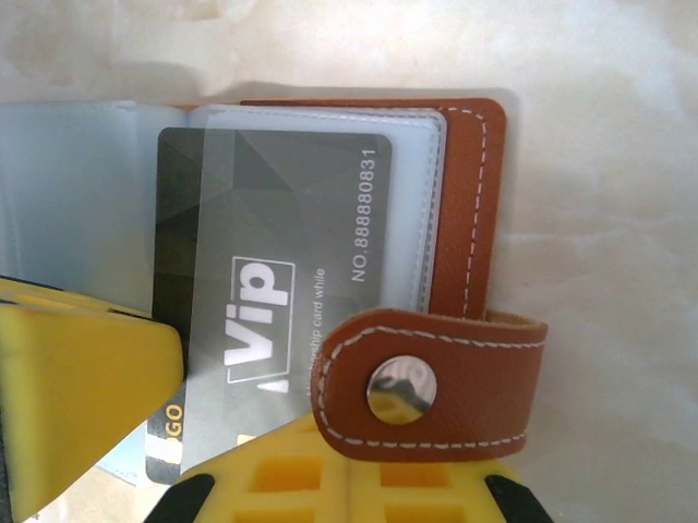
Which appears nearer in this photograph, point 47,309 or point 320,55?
point 47,309

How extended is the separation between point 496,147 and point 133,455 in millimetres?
112

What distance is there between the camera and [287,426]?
79 mm

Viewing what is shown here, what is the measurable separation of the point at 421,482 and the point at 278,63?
92 mm

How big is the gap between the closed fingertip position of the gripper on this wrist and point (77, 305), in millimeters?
66

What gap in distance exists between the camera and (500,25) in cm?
8.1

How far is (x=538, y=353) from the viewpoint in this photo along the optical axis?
6.4 cm

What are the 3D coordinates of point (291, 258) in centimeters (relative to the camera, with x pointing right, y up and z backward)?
(-1.2, 0.2, -9.1)

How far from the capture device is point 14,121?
0.374 feet

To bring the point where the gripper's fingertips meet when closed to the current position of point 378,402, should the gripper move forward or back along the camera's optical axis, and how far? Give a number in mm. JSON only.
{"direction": "back", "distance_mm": 34}

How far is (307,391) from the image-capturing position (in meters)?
0.09

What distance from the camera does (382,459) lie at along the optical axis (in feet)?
0.20

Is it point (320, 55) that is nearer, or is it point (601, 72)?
point (601, 72)

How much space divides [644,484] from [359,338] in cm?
6.4

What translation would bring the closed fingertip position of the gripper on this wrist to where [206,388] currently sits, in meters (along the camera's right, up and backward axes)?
(-0.034, 0.007, -0.006)

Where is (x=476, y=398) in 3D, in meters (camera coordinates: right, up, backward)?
(0.018, -0.019, -0.061)

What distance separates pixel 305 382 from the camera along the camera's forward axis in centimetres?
9.2

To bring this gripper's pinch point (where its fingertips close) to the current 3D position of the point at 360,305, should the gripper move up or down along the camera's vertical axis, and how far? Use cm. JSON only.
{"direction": "up", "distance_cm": 2.7}

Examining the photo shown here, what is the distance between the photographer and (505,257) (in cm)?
8.4

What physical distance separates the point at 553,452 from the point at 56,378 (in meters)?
0.09

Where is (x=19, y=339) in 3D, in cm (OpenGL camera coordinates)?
(-5.1, -1.1, -6.5)

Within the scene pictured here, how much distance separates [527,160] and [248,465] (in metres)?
0.07

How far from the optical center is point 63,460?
7.1 cm

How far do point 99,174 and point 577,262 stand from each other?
11.0 cm
